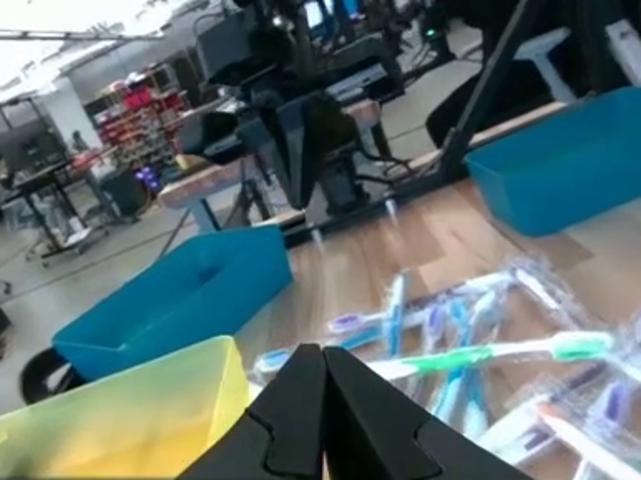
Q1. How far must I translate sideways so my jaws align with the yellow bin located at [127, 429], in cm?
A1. left 15.0 cm

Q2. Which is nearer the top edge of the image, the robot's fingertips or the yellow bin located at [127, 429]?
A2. the robot's fingertips

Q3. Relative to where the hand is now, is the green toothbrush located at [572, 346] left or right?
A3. right

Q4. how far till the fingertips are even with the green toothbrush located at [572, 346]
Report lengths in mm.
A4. 204 mm

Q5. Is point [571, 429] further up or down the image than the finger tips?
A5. down

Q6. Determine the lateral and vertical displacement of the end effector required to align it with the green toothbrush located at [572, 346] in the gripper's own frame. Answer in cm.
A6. right 17.2 cm, then down 9.4 cm

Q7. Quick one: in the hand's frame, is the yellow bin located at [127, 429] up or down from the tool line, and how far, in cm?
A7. down 23.6 cm

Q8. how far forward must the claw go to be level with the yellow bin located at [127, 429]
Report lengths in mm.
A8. 319 mm

